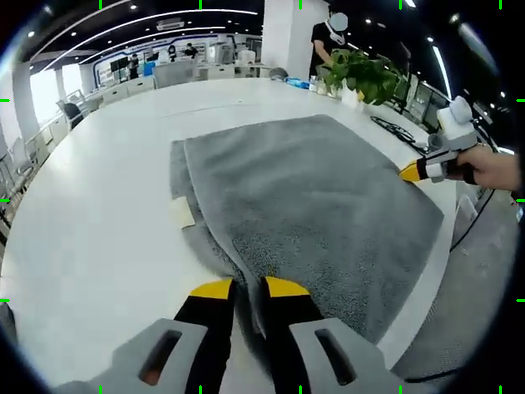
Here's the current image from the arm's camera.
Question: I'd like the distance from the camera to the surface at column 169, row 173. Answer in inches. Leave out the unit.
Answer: 8.1

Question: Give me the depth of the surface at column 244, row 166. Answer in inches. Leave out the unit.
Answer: 8.3

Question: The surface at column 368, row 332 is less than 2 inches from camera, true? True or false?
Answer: False.

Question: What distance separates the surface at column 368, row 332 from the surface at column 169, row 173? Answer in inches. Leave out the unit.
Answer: 10.7

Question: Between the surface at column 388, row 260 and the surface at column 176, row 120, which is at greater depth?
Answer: surface at column 176, row 120

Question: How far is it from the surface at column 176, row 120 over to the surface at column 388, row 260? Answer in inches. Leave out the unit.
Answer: 17.7

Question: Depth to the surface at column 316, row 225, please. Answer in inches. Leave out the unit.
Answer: 6.1

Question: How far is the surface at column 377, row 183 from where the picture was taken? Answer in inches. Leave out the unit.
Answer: 8.4

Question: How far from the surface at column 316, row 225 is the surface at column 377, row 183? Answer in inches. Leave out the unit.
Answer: 5.4

